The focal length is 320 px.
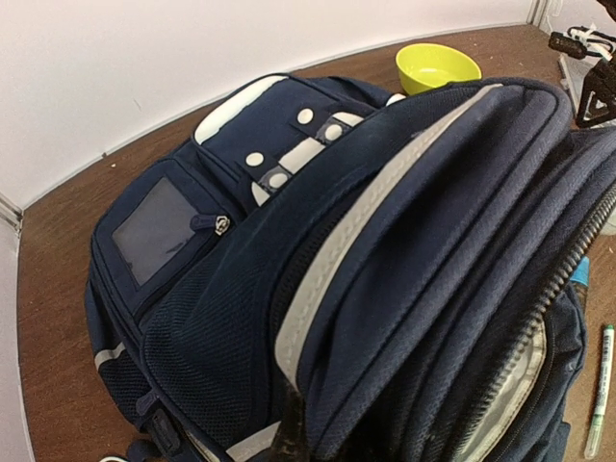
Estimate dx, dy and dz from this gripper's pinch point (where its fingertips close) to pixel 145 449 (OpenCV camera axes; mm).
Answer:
(-152, 132, 127)

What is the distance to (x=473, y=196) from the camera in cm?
6.6

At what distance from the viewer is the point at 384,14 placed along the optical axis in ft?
1.474

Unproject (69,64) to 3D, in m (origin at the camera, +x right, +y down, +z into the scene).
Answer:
(-0.327, -0.235, 0.301)

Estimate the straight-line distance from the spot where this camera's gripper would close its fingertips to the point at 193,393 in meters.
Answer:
0.090

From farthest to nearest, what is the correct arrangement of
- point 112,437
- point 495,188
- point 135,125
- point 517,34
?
point 517,34 → point 135,125 → point 112,437 → point 495,188

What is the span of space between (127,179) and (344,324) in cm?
41.4

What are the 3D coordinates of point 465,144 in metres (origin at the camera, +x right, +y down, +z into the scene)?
(0.038, -0.024, 0.074)

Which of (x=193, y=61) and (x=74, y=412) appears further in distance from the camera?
(x=193, y=61)

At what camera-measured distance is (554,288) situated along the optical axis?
0.177 feet

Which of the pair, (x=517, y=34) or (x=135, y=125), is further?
(x=517, y=34)

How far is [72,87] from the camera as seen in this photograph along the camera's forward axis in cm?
32.7

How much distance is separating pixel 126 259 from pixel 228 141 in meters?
0.140

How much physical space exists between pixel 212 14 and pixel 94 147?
273mm

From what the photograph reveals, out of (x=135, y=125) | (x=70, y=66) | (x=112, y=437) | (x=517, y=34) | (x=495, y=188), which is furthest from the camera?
(x=517, y=34)

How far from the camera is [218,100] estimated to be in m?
0.433

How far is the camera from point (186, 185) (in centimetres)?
27.4

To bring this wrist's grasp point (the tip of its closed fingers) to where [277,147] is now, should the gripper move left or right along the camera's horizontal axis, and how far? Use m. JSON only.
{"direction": "left", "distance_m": 0.033}

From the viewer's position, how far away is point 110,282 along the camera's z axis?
0.814ft

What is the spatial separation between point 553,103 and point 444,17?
0.602 meters

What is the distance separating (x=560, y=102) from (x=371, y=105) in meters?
0.249

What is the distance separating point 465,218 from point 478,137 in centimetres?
2.6

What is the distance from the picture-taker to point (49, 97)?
316mm

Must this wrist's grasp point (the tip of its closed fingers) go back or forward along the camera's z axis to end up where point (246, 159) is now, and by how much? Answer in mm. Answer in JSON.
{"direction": "forward", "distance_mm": 170}

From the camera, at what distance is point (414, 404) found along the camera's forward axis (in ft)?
0.203

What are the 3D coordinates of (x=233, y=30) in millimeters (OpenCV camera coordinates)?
(-117, -298, 383)

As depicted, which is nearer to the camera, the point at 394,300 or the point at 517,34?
the point at 394,300
